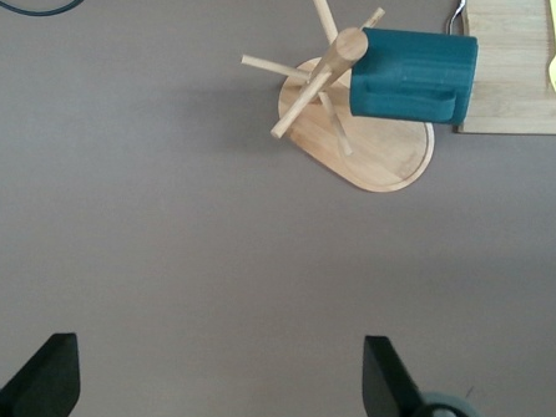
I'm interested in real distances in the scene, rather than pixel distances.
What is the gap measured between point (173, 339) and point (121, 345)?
0.073 meters

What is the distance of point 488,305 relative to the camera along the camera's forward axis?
0.685 meters

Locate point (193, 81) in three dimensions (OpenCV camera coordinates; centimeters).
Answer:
(-11.3, -17.1, 63.4)

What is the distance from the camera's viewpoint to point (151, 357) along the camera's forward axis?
668 millimetres

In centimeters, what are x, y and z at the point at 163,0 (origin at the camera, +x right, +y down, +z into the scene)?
(-15.2, -27.8, 62.1)

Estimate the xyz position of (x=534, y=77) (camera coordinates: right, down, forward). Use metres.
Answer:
(0.335, -0.172, 0.640)

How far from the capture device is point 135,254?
65.3cm

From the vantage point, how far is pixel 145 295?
2.162ft

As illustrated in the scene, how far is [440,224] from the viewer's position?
26.40 inches

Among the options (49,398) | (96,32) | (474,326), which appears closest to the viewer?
(49,398)

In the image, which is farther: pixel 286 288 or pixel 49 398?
pixel 286 288

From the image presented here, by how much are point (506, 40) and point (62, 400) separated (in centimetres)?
67.1

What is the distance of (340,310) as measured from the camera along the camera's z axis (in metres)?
0.675

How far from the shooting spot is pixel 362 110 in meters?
0.425

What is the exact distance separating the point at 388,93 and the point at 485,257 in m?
0.369

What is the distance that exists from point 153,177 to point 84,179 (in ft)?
0.312

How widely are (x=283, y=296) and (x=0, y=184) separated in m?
0.415

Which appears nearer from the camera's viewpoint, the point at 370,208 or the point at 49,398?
the point at 49,398

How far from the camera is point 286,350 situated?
2.220 ft

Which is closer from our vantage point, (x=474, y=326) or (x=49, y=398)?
(x=49, y=398)

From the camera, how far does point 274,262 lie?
66.4 centimetres

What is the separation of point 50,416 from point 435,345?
63.5 centimetres

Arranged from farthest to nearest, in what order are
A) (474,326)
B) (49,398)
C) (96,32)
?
(474,326) → (96,32) → (49,398)
